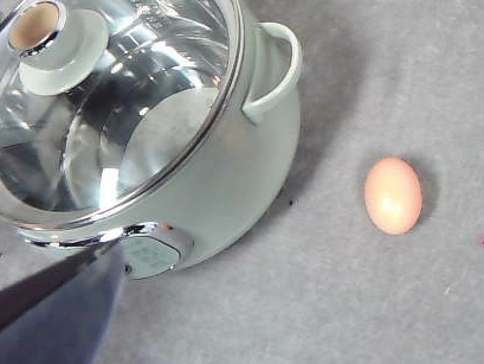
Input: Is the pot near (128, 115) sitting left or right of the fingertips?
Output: left
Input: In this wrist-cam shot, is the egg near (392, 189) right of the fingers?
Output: yes
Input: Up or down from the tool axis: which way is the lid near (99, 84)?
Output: down
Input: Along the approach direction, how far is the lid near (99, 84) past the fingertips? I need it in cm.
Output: approx. 35.4 cm
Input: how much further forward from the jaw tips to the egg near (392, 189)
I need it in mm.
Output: approx. 237 mm
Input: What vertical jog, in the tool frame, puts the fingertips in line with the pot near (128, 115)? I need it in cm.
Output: 7.8 cm down
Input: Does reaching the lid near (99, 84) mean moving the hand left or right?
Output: left
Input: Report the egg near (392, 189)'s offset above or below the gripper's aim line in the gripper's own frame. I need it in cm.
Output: 9.6 cm down
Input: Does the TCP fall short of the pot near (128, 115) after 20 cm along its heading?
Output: yes
